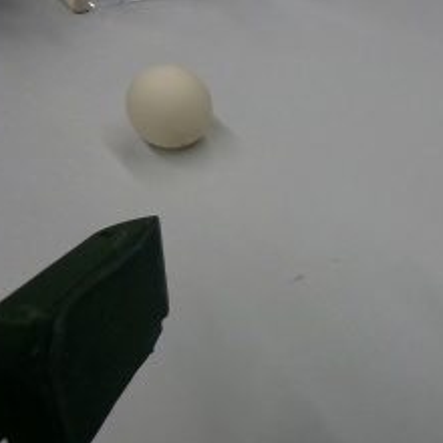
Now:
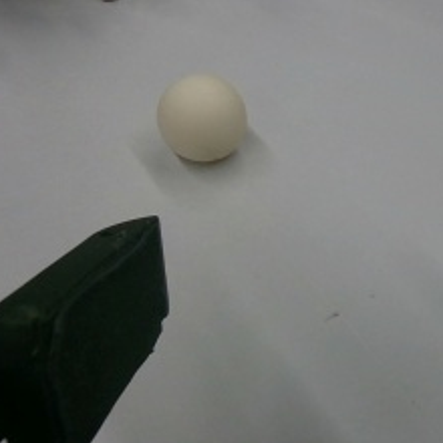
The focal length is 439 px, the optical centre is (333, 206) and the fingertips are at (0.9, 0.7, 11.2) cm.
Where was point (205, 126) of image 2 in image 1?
[171, 111]
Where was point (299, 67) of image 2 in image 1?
[265, 66]
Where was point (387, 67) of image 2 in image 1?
[351, 65]
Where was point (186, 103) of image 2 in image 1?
[153, 92]
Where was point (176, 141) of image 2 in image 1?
[144, 128]
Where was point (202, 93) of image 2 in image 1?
[169, 82]
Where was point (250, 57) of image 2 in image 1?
[218, 59]
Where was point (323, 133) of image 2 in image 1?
[288, 123]
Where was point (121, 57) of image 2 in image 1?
[92, 61]
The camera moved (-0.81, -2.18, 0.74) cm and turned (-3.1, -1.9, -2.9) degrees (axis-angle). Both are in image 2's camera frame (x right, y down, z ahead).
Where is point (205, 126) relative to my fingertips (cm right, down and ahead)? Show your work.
In image 1: (171, 111)
Lens distortion: small
Corrected for the turn = (171, 111) rotated by (3.1, 1.9, 2.9) degrees = (191, 79)
Disparity in y = 79 − 126 = -47 px
Pixels from centre = 79 − 206 = -127 px
Depth = (focal length × move down − pixels from centre × move ahead) ÷ disparity = (439 × (-2.18) − (-127) × 0.74) ÷ (-47) = (-957.02 − (-93.98)) ÷ (-47) = -863.04 ÷ (-47) = 18.4 cm
Right of the camera = (x − centre x) × depth ÷ focal length = (205 − 333) × 18.4 ÷ 439 = -5.4 cm
Down from the camera = (y − centre y) × depth ÷ focal length = (126 − 206) × 18.4 ÷ 439 = -3.4 cm
From the fingertips = (right, down, depth) − fingertips = (-5.4, -3.4, 18.4) − (0.9, 0.7, 11.2) = (-6.3, -4.1, 7.2) cm
If I closed now, would that point be between the fingertips? no
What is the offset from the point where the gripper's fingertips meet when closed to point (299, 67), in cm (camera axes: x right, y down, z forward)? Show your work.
In image 1: (265, 66)
Lens distortion: small
Corrected for the turn = (265, 66) rotated by (3.1, 1.9, 2.9) degrees = (287, 37)
Disparity in y = 37 − 67 = -30 px
Pixels from centre = 37 − 206 = -169 px
Depth = (focal length × move down − pixels from centre × move ahead) ÷ disparity = (439 × (-2.18) − (-169) × 0.74) ÷ (-30) = (-957.02 − (-125.06)) ÷ (-30) = -831.96 ÷ (-30) = 27.7 cm
Right of the camera = (x − centre x) × depth ÷ focal length = (299 − 333) × 27.7 ÷ 439 = -2.1 cm
Down from the camera = (y − centre y) × depth ÷ focal length = (67 − 206) × 27.7 ÷ 439 = -8.8 cm
From the fingertips = (right, down, depth) − fingertips = (-2.1, -8.8, 27.7) − (0.9, 0.7, 11.2) = (-3.0, -9.5, 16.5) cm
If I closed now, would that point be between the fingertips? no
